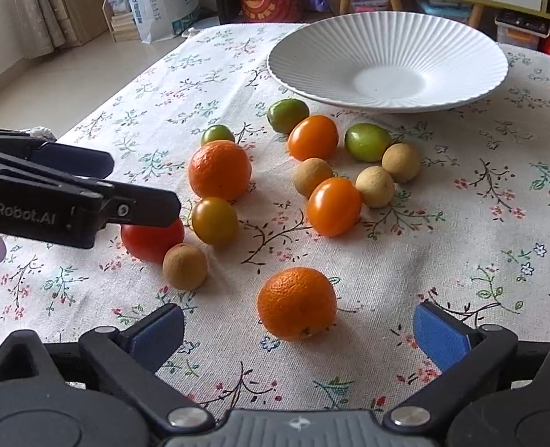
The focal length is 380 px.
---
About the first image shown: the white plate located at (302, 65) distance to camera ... 316 mm
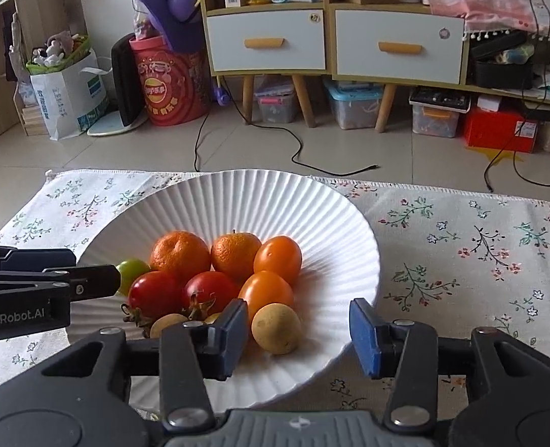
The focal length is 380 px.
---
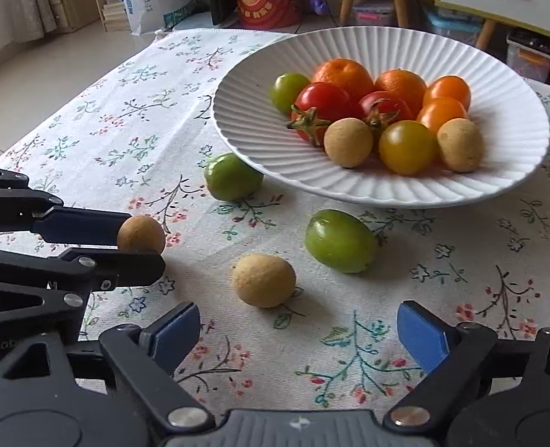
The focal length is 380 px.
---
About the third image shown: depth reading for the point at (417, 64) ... 259 mm
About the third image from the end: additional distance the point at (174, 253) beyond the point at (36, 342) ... 130 mm
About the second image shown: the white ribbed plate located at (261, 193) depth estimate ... 300 mm
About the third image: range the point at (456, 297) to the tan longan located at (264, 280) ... 89 mm
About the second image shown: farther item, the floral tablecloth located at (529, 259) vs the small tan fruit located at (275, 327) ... the floral tablecloth
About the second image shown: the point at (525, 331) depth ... 206 mm
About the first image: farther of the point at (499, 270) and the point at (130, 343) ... the point at (499, 270)
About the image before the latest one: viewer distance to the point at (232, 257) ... 243 mm
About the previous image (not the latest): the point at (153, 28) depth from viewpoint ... 1177 mm
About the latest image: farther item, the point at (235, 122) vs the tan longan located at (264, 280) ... the point at (235, 122)
